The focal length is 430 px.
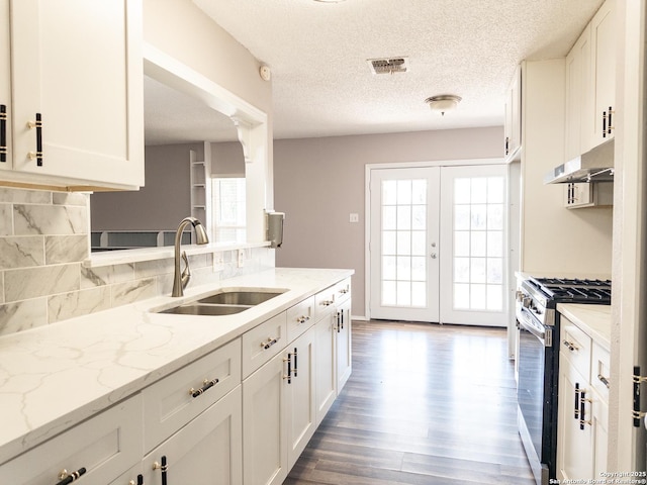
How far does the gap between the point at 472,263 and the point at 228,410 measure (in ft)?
14.0

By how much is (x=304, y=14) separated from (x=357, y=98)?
5.25 ft

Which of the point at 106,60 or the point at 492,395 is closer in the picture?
the point at 106,60

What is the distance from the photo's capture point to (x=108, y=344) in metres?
1.20

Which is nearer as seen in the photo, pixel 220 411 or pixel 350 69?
pixel 220 411

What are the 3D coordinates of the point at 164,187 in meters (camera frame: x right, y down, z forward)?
(-2.29, -0.79, 6.18)

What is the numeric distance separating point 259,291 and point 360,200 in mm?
3351

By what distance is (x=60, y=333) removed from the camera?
1316 millimetres

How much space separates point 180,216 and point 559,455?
5403mm

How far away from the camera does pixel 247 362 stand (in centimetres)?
149

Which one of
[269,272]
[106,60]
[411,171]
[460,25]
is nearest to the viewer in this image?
[106,60]

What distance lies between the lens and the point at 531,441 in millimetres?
2121

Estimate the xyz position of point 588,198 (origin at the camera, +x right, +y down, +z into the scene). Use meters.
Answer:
(1.51, -0.25, 2.45)

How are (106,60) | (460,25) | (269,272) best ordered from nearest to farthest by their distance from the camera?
1. (106,60)
2. (460,25)
3. (269,272)

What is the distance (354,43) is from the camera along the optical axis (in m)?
2.72

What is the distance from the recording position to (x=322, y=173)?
5.55 meters

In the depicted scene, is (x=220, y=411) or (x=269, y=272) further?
(x=269, y=272)

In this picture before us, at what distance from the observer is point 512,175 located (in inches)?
154

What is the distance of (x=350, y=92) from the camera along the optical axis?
3715 mm

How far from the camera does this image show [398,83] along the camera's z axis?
348 cm

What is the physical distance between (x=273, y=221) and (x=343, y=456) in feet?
5.22

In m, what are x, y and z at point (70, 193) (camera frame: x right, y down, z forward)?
(-0.90, -0.17, 1.53)

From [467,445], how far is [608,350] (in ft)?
4.63
